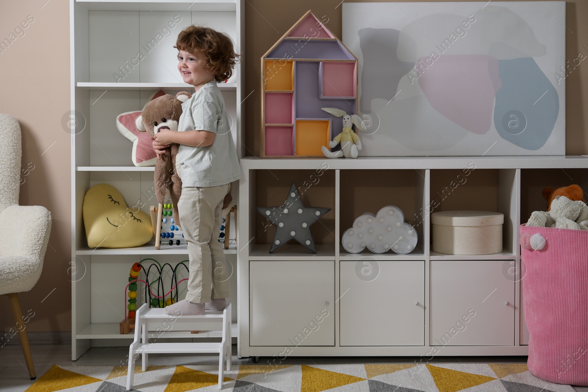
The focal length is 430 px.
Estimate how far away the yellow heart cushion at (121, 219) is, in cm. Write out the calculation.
Edges: (83, 217), (150, 217)
Actual size ≈ 30.2 cm
Size in pixels = 150 - 83 = 67 px
Distance from the camera = focal length * actual size / size in pixels = 430 * 30.2 / 67 = 193.8 cm
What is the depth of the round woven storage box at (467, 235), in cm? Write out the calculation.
Edges: (432, 232), (502, 232)
Actual size ≈ 29.1 cm
Size in pixels = 502 - 432 = 70 px
Distance from the camera = focal length * actual size / size in pixels = 430 * 29.1 / 70 = 178.8 cm
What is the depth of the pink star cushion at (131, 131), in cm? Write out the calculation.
Edges: (158, 90), (147, 166)
Actual size ≈ 33.9 cm
Size in pixels = sqrt((158 - 147)^2 + (166 - 90)^2) = 77 px
Distance from the camera = focal length * actual size / size in pixels = 430 * 33.9 / 77 = 189.3 cm
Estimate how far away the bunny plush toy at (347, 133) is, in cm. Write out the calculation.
Edges: (335, 107), (335, 158)
Actual size ≈ 21.7 cm
Size in pixels = 158 - 107 = 51 px
Distance from the camera = focal length * actual size / size in pixels = 430 * 21.7 / 51 = 183.0 cm
